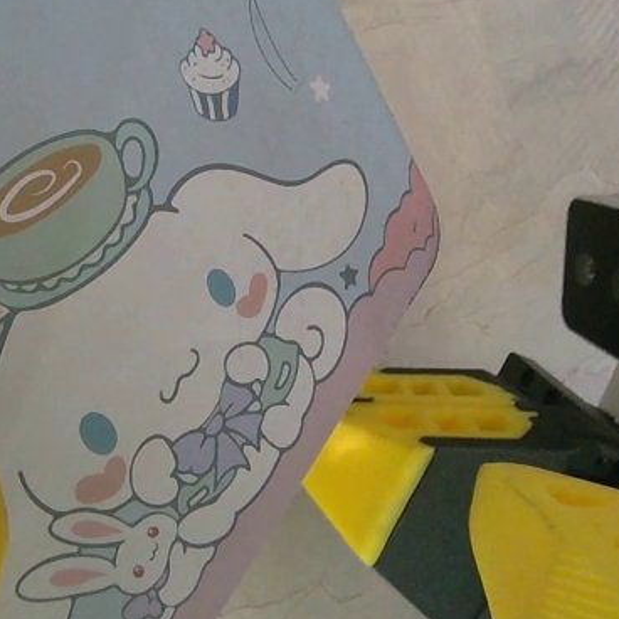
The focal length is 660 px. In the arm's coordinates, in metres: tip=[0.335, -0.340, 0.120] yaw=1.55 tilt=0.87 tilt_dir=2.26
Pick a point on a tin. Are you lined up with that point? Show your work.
Tin: pixel (41, 232)
Where the gripper would land, going straight down: (143, 469)
Offset right in the image ≈ -0.020 m
Offset up in the image ≈ 0.038 m
Image right, in the arm's axes = (cos(yaw), sin(yaw)) = (cos(1.55), sin(1.55)) = (0.021, 1.000)
Image up, in the arm's axes = (-sin(yaw), cos(yaw)) = (-1.000, 0.021)
Move = offset right * image right + offset up * image up = -0.020 * (0.021, 1.000) + 0.038 * (-1.000, 0.021) = (-0.038, -0.019) m
Goal = tip + move = (0.335, -0.340) + (-0.038, -0.019) = (0.297, -0.359) m
Length of the move = sqrt((-0.038)^2 + (-0.019)^2) = 0.042 m
Lined up (within 0.02 m)? 0.042 >= 0.02, so no
